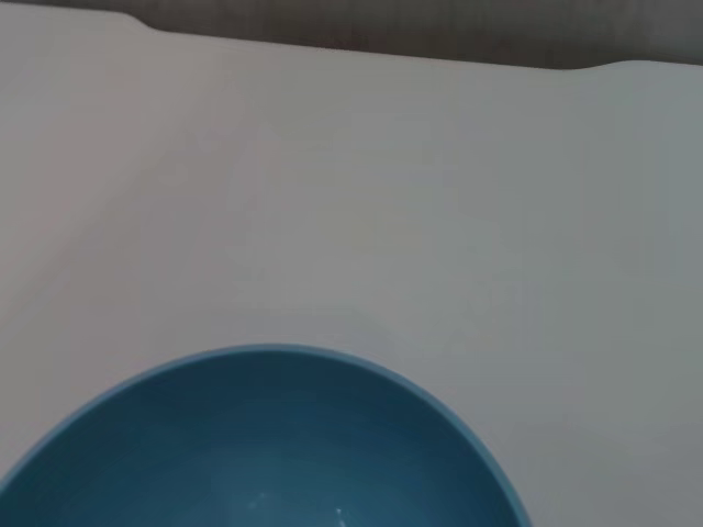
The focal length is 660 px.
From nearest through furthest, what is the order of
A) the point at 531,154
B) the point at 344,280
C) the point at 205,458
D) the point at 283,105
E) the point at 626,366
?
the point at 205,458, the point at 626,366, the point at 344,280, the point at 531,154, the point at 283,105

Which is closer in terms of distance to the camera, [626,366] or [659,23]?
[626,366]

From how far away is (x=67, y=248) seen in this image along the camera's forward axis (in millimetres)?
351

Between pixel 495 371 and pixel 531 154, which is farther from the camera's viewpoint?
pixel 531 154

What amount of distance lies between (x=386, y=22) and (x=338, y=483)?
37.7cm

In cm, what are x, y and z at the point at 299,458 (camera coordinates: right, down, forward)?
(-2.2, 7.1, 24.4)

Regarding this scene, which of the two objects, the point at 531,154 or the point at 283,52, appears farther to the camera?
the point at 283,52

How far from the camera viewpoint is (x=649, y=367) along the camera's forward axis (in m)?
0.279

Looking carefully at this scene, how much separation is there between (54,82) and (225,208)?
20.9 centimetres

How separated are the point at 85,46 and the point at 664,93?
0.423 m

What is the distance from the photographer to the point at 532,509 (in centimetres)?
23.7

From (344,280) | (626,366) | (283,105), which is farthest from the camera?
(283,105)

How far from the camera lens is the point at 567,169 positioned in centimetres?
38.0

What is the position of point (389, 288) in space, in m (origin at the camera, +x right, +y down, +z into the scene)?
(0.015, 0.011, 0.319)

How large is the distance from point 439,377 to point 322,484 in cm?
6.8

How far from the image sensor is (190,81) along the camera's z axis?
47.5cm

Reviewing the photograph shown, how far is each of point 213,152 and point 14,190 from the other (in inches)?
4.55

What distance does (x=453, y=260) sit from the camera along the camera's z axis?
330 mm

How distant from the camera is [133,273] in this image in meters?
0.335

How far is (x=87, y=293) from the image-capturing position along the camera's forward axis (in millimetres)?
327

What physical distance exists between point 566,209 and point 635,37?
18.9 centimetres

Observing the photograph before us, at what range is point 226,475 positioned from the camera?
24.3 cm

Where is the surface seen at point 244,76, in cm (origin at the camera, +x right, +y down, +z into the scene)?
(-8.2, -13.5, 47.7)
